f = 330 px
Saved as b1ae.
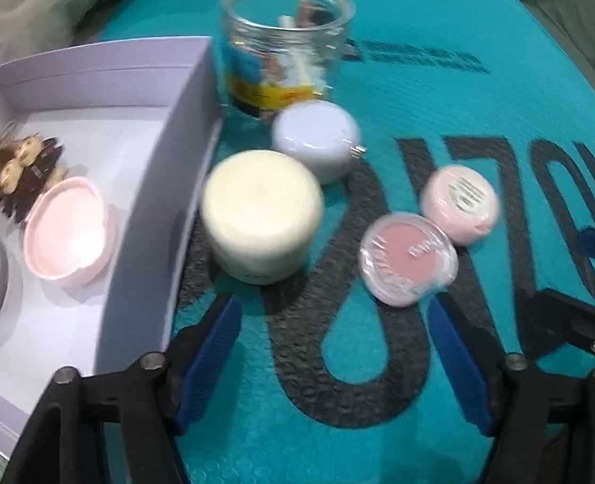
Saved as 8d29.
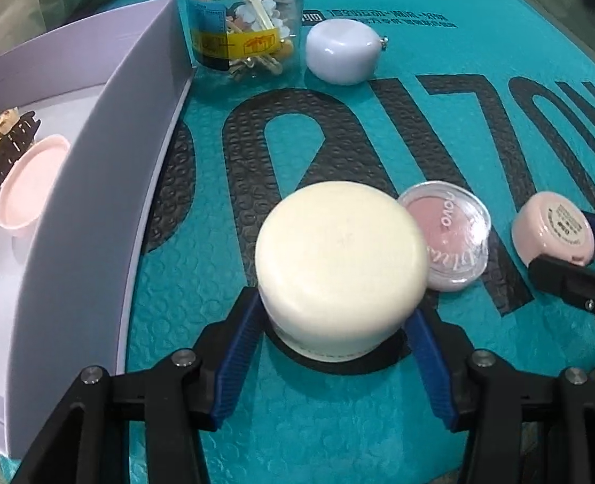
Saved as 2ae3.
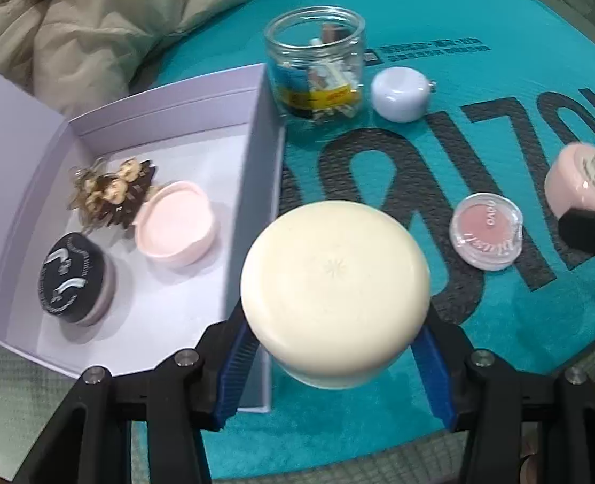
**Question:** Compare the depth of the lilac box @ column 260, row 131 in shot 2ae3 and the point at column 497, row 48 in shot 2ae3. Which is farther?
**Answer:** the point at column 497, row 48 in shot 2ae3

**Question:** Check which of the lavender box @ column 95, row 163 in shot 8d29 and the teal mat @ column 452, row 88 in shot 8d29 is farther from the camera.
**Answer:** the teal mat

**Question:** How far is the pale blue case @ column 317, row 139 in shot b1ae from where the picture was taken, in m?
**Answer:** approx. 0.163 metres

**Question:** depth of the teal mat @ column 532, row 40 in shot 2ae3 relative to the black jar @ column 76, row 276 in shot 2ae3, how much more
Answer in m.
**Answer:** approx. 0.100 metres

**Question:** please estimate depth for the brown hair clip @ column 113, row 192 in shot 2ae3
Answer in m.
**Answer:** approx. 0.204 metres

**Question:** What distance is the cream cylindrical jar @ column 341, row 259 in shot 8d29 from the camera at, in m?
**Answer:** approx. 0.091 metres

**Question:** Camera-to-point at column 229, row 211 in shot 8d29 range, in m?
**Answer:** approx. 0.149 metres

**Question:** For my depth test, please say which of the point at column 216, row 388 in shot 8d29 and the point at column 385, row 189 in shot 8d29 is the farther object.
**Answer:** the point at column 385, row 189 in shot 8d29

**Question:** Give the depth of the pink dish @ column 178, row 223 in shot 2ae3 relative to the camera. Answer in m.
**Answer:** approx. 0.205 metres

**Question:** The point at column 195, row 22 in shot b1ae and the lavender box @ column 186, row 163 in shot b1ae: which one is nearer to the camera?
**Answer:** the lavender box @ column 186, row 163 in shot b1ae

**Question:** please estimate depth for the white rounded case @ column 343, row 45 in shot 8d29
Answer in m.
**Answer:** approx. 0.167 metres

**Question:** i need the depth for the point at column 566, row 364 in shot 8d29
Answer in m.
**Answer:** approx. 0.110 metres

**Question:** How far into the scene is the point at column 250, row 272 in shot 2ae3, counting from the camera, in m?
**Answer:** approx. 0.085 metres

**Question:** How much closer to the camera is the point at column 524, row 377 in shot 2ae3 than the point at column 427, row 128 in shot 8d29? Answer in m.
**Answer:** 0.116 metres

